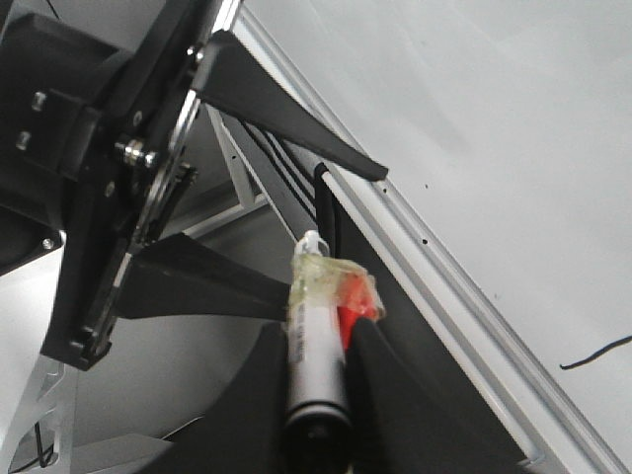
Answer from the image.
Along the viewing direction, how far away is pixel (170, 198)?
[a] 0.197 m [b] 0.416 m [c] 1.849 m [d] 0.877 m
[a] 0.197 m
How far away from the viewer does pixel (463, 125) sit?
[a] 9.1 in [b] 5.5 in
[a] 9.1 in
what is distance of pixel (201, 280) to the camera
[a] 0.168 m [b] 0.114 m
[a] 0.168 m
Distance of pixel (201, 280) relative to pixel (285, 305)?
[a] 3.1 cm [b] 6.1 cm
[a] 3.1 cm
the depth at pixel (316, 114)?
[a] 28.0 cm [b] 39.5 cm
[b] 39.5 cm
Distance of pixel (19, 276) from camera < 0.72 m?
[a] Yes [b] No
[a] Yes
